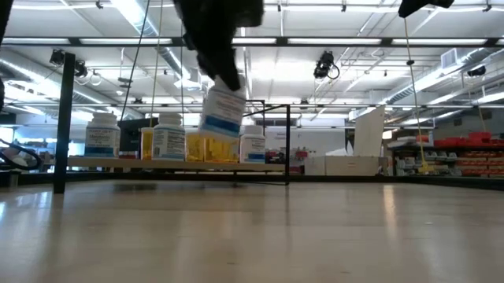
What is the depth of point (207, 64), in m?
0.364
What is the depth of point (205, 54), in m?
0.297
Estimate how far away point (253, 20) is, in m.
0.358
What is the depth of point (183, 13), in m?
0.251
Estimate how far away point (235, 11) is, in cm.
33.4
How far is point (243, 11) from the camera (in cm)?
33.5
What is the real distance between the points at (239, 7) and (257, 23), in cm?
4.7
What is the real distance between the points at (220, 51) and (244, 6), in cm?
7.4
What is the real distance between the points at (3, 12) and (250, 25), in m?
0.373
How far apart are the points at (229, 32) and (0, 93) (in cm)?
37.7
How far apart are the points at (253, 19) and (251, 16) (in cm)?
0.9
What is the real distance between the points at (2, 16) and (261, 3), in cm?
39.3
